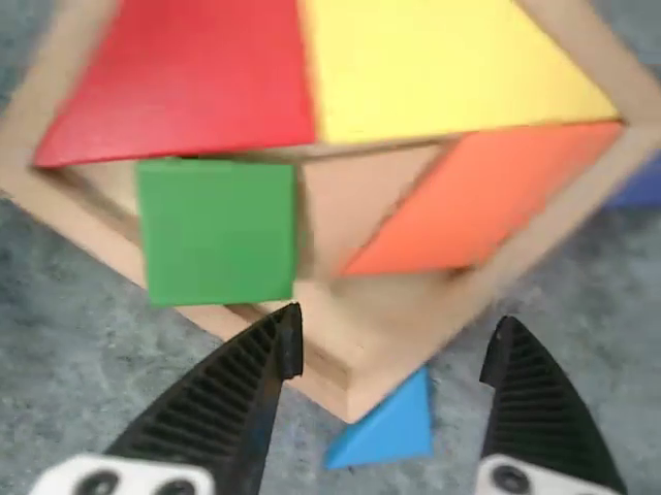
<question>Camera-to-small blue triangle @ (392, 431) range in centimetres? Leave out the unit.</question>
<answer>15.1</answer>
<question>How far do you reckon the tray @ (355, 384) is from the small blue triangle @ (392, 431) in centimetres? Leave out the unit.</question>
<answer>2.2</answer>
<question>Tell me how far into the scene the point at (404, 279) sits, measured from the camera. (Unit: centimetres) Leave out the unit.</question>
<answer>13.6</answer>
